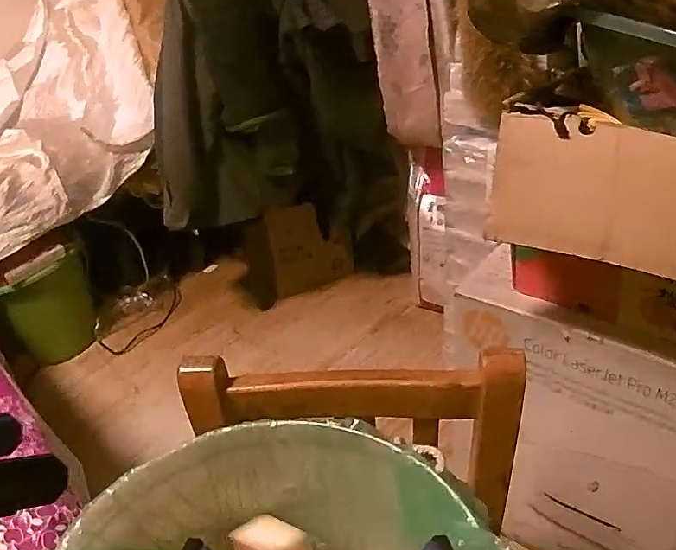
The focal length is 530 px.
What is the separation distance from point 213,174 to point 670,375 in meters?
1.02

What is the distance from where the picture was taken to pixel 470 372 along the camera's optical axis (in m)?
0.37

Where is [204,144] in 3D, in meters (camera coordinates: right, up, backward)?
(-0.295, 0.308, -1.170)

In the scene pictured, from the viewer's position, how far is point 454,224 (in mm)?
964

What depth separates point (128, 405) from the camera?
121.2 centimetres

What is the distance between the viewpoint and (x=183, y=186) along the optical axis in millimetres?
1193

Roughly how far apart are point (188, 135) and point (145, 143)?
28.2cm

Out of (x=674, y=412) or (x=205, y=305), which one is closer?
(x=674, y=412)

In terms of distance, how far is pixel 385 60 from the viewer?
112.0 cm

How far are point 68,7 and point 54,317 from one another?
1081mm

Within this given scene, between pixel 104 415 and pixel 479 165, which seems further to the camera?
pixel 104 415

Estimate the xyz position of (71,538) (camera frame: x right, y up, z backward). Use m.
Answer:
(-0.155, -0.143, -0.249)

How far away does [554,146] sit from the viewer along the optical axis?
0.47 metres

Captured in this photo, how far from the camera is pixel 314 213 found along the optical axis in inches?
59.57

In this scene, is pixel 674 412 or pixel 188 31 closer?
pixel 674 412

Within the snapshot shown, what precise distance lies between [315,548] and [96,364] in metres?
1.24

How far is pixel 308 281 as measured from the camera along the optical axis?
1.58 meters

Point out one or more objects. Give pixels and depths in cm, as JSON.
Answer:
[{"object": "tan sponge block", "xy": [265, 546], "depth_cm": 32.0}, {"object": "green liner", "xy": [110, 515], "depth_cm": 27.5}, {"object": "printer box", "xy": [653, 446], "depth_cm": 53.3}]
